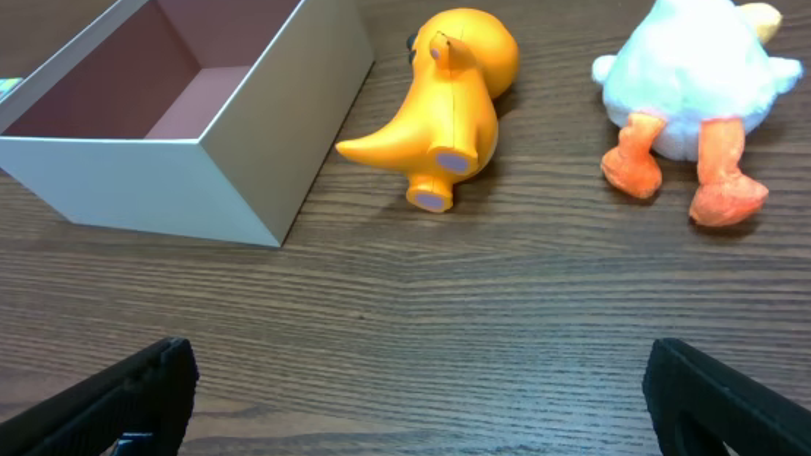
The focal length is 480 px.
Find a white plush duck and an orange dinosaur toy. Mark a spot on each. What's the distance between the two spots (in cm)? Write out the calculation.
White plush duck: pixel (696, 78), depth ≈ 21.7 cm
Orange dinosaur toy: pixel (447, 98), depth ≈ 24.7 cm
Offset across the image ≈ 11.2 cm
Depth offset = 24.7 − 21.7 = 3.0 cm
Total distance = √(offset across the image² + depth offset²) = √(11.2² + 3.0²) = 11.6 cm
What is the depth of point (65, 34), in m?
0.623
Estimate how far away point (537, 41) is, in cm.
36.5
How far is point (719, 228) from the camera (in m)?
0.230
